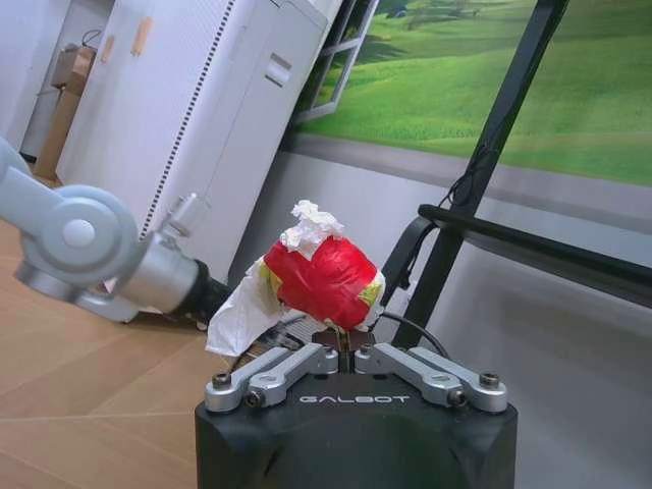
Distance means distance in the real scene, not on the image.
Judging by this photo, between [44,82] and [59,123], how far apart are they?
0.498 meters

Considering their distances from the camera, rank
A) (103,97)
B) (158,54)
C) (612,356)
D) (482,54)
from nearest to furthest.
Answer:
(612,356)
(482,54)
(158,54)
(103,97)

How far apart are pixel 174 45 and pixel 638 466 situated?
1548mm

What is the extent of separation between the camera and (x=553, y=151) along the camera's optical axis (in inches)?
33.50

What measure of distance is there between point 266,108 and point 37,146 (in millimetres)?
2616

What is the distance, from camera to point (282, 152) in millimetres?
1631

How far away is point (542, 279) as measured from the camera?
80.7 centimetres

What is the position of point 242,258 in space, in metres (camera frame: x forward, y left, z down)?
(1.649, 0.316, 0.048)

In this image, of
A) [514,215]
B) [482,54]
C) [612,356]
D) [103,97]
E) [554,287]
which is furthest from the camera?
[103,97]

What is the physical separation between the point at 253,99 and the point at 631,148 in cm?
89.3

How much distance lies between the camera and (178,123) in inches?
42.00

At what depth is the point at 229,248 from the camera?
122.7 cm

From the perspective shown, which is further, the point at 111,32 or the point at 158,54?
the point at 111,32

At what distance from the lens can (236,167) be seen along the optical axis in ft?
3.788

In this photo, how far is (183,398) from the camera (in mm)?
894

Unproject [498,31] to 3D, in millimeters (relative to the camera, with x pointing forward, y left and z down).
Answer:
(1024, -467, -561)

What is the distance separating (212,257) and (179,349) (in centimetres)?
28.1

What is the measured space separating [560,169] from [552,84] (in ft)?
0.694

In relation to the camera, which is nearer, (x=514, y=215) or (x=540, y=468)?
(x=540, y=468)

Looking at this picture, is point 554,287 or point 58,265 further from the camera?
point 554,287

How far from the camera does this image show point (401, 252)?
29.52 inches

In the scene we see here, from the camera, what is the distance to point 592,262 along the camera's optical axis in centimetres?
49.1

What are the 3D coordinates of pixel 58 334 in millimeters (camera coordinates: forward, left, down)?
(944, 623, 211)
